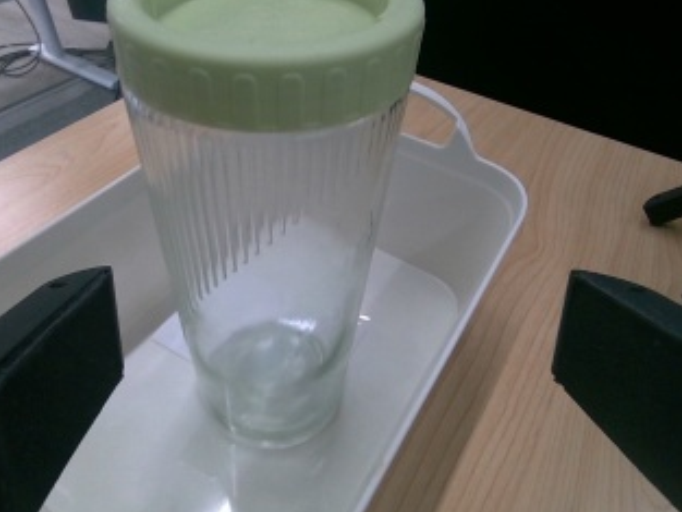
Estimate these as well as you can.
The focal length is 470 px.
At what distance from the camera does pixel (397,51) appear (m)? Leave out the unit.
0.107
Camera-to-pixel (301,465) range (m)? Leave out the unit.
0.237
Check if the white plastic tray @ (476,192) is closer to camera than the pale green ridged screw lid @ (264,49). True or false?
False.
Between pixel (188,205) and pixel (343,256), what's closest to the camera?
pixel (188,205)
Work out how far pixel (386,484) is from the camera's viewpoint. (Unit: m) Leave out the unit.
0.237
At what distance from the camera does pixel (417,462) appear (m)? Leave out the unit.
0.245
How far does the camera sit from pixel (138,301) (m)? Leave out the unit.
0.268
